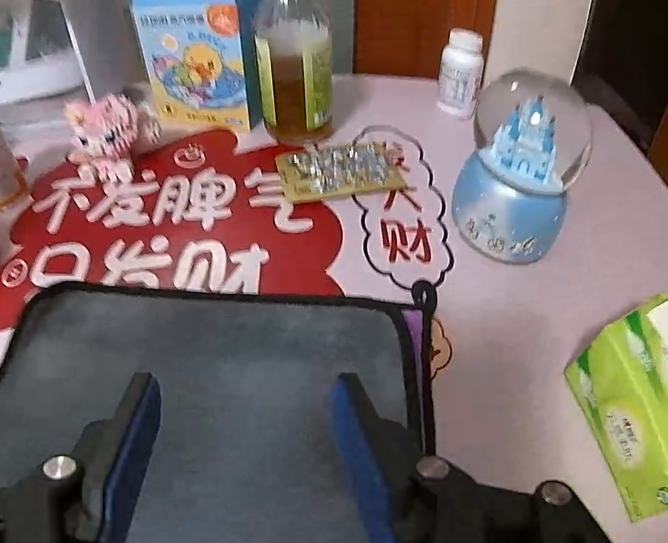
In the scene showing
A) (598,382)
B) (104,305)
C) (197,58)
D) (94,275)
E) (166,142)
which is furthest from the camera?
(166,142)

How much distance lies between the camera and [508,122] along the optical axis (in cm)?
30.4

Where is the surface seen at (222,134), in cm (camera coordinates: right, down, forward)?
(-12.0, -15.2, 45.7)

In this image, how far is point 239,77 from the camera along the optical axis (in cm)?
40.9

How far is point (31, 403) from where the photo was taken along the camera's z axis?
0.231 metres

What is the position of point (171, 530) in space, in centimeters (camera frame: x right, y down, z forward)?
(-8.1, 14.1, 19.4)

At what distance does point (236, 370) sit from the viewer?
27.5 centimetres

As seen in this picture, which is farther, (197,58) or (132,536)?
(197,58)

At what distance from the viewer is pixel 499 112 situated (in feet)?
1.000

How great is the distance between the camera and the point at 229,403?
10.21 inches

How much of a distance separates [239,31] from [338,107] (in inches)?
6.51

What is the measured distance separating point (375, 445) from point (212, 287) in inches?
10.10

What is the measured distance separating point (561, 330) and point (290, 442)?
0.750 feet

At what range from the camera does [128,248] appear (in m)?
0.344

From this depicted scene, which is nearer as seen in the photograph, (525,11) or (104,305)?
(104,305)

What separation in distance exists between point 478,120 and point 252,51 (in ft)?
0.760

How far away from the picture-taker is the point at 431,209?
1.296ft
